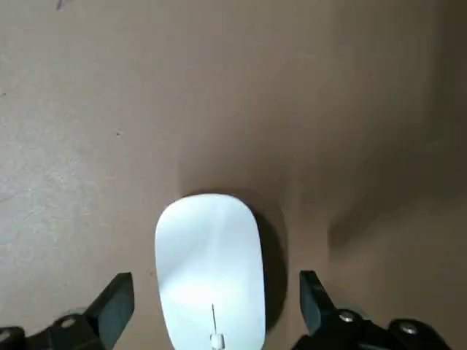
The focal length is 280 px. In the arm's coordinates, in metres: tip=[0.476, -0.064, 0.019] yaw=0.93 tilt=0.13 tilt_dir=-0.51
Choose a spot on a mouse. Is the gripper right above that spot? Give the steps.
Mouse: at (209, 266)
Spot straight below the gripper: (218, 275)
Gap right in the image ≈ -0.005 m
Gap up in the image ≈ 0.007 m
Image right, in the arm's axes = (cos(yaw), sin(yaw)) = (cos(0.93), sin(0.93)) = (0.598, 0.802)
Image up, in the arm's axes = (-sin(yaw), cos(yaw)) = (-0.802, 0.598)
Move = gap right · image right + gap up · image up = -0.005 · (0.598, 0.802) + 0.007 · (-0.802, 0.598) = (-0.009, 0.000) m
Goal = tip + move = (0.476, -0.064) + (-0.009, 0.000) = (0.467, -0.064) m
Length of the move = √((-0.009)² + 0.000²) = 0.009 m
Lined up (within 0.02 m)? 0.009 < 0.02, so yes
